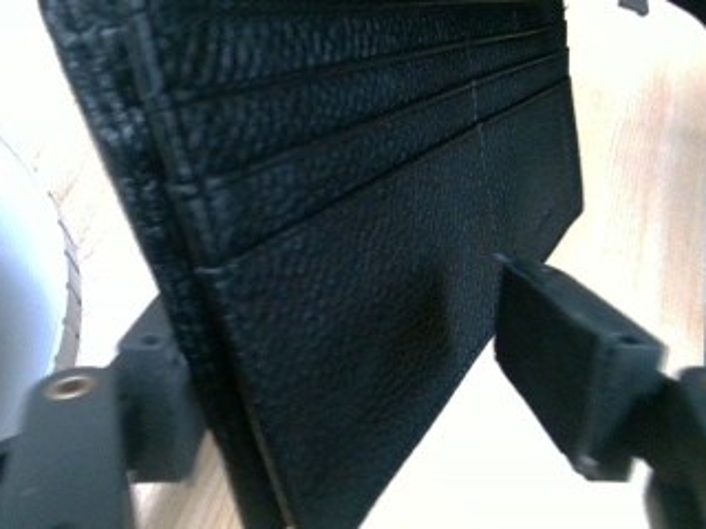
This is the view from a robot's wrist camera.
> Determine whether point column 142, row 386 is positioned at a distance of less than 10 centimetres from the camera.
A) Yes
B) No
A
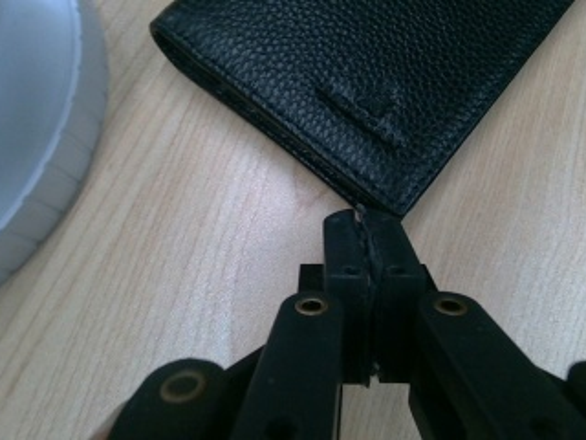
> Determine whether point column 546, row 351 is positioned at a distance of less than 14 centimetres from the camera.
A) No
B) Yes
B
